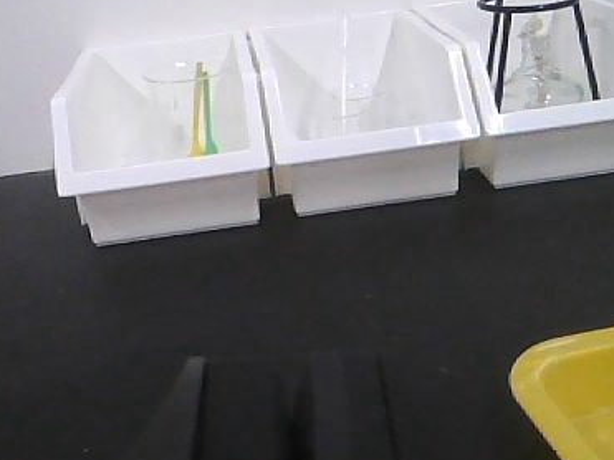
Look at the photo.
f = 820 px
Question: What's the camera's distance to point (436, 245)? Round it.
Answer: Maybe 58 cm.

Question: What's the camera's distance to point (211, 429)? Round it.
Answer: Maybe 10 cm.

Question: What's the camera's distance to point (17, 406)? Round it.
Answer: Maybe 45 cm.

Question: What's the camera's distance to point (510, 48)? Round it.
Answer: Maybe 69 cm.

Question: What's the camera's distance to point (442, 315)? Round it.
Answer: Maybe 49 cm.

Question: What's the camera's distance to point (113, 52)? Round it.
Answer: Maybe 76 cm.

